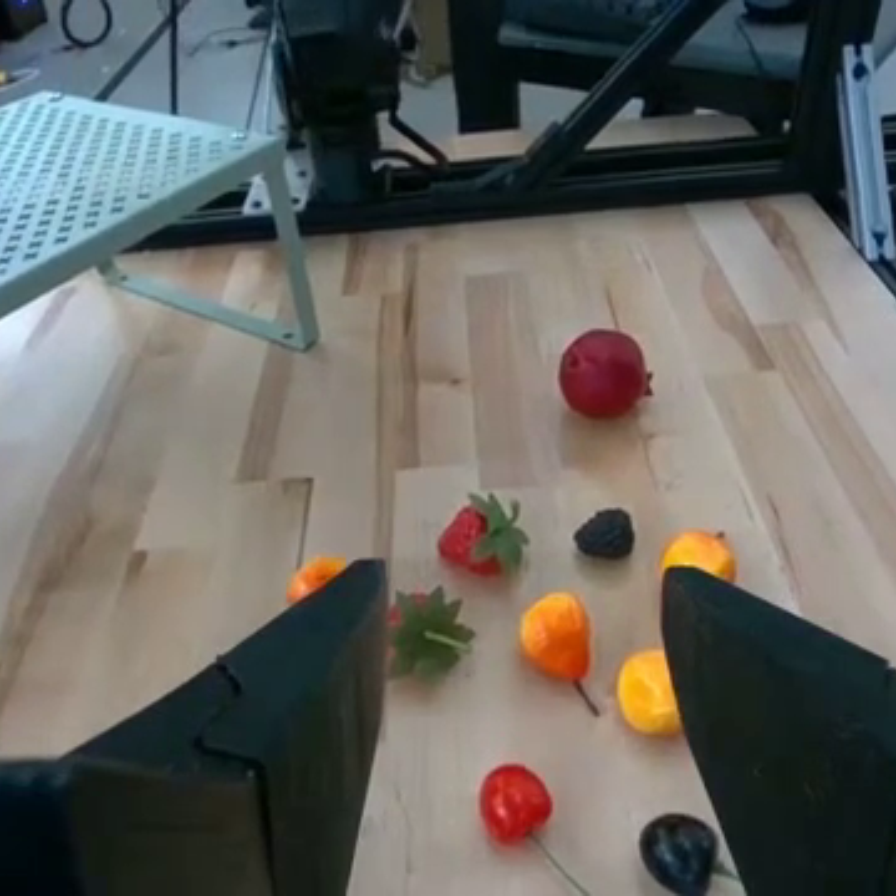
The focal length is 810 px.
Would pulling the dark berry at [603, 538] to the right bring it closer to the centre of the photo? No
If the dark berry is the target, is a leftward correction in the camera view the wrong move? Yes
